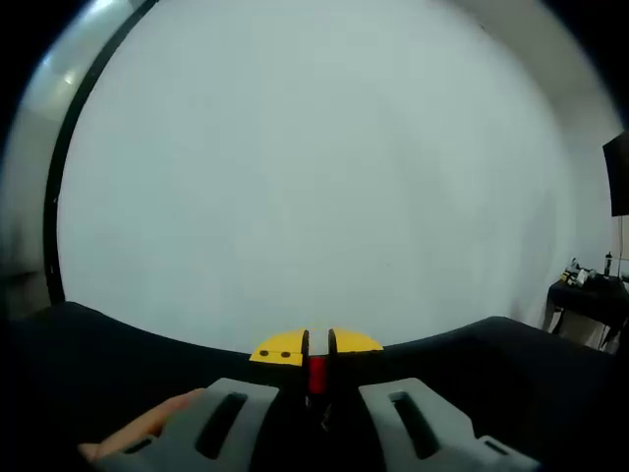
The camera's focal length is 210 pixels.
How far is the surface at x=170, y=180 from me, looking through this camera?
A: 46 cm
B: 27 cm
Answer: B
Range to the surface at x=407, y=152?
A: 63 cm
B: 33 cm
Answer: B
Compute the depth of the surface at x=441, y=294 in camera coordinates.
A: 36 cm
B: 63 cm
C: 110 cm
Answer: A
